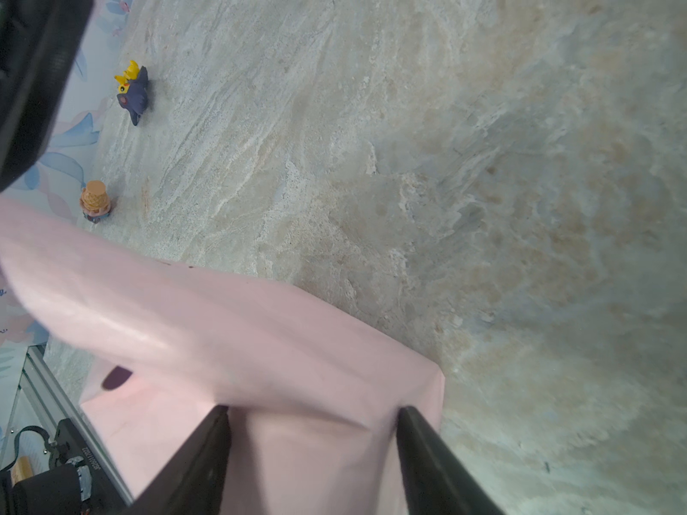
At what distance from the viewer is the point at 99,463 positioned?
331 mm

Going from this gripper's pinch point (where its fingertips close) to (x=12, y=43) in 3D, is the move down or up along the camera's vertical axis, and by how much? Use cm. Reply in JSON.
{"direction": "up", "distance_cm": 11.1}

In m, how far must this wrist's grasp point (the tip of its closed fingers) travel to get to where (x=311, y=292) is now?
0.143

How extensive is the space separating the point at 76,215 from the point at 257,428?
25.36 inches

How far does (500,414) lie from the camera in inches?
6.74

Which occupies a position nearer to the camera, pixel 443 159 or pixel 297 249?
pixel 443 159

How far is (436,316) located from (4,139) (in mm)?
214

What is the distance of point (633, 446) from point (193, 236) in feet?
1.177

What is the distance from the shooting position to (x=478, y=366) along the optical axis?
179mm

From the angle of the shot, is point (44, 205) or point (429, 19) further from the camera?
point (44, 205)

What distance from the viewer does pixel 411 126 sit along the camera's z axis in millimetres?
214

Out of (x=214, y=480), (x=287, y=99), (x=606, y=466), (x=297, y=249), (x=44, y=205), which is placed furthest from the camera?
(x=44, y=205)

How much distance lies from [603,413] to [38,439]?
2.272ft

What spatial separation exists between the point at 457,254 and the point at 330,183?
110mm

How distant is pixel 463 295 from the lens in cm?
18.7

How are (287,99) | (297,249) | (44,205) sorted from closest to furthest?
1. (297,249)
2. (287,99)
3. (44,205)

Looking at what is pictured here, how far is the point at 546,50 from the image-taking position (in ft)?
0.605

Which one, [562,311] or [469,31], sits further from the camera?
[469,31]

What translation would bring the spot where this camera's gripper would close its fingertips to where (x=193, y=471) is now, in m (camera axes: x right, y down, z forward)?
(-0.026, -0.001, -0.027)

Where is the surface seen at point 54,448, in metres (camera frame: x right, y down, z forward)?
(-0.407, 0.254, 0.366)

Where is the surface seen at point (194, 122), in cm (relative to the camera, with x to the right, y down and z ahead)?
(-18.2, -15.3, 33.4)

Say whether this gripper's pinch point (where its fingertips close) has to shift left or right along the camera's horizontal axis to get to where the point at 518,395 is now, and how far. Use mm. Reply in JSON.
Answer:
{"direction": "right", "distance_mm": 106}

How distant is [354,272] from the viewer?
0.720ft

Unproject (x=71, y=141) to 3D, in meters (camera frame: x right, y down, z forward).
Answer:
(-0.493, -0.198, 0.476)

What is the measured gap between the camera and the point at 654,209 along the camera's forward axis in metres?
0.157

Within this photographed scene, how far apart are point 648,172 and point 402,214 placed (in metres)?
0.120

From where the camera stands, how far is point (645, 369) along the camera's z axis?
151 millimetres
